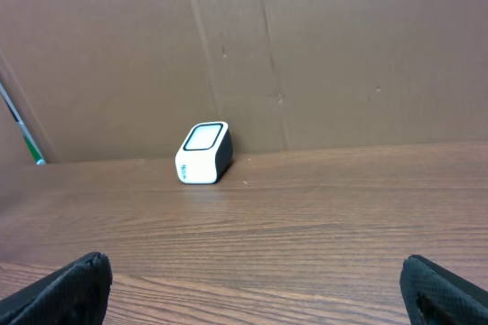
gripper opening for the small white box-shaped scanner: 11.3 cm.
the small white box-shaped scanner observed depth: 56.2 cm.
